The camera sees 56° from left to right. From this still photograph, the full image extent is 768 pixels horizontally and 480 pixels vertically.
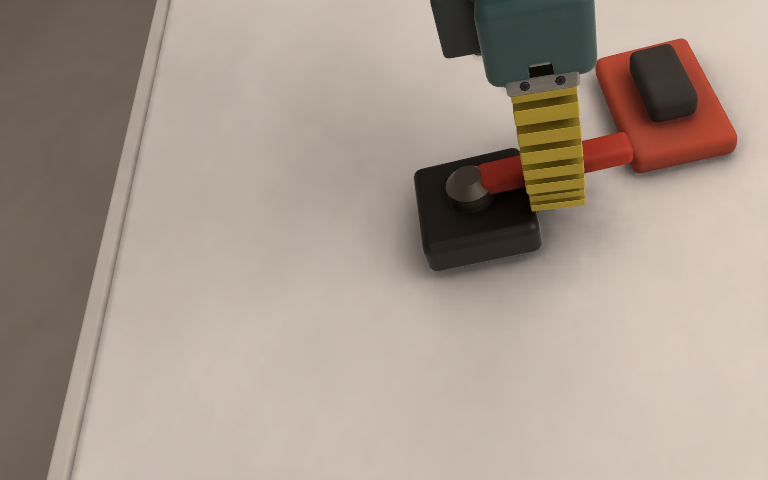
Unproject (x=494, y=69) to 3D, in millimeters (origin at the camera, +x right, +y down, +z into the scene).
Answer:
(52, -80, 335)

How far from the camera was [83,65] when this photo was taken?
2.132 meters

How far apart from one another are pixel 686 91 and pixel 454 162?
14.5 cm

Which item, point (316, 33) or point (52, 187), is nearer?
point (316, 33)

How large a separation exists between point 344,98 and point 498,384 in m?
0.276

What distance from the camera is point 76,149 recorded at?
189.0 centimetres

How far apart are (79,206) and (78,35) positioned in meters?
0.780

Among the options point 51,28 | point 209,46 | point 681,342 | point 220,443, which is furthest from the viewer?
point 51,28

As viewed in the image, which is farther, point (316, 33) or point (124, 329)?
point (316, 33)

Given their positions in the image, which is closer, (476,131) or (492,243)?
(492,243)

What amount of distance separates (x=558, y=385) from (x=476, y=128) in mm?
204

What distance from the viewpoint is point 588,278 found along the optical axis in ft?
1.355

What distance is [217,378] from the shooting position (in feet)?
1.441

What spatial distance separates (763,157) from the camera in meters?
0.431

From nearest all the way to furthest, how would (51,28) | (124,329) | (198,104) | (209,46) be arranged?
(124,329) < (198,104) < (209,46) < (51,28)

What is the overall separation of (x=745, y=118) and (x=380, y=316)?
26.1cm

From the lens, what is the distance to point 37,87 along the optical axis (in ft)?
6.976

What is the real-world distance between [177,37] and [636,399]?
532 mm

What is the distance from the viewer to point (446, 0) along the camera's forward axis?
335mm

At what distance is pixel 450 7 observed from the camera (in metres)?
0.338

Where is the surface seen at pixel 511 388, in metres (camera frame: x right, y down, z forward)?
(0.069, 0.080, 0.386)

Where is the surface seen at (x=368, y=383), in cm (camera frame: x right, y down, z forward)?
(-0.9, 8.2, 41.0)

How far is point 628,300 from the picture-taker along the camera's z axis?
1.307 ft
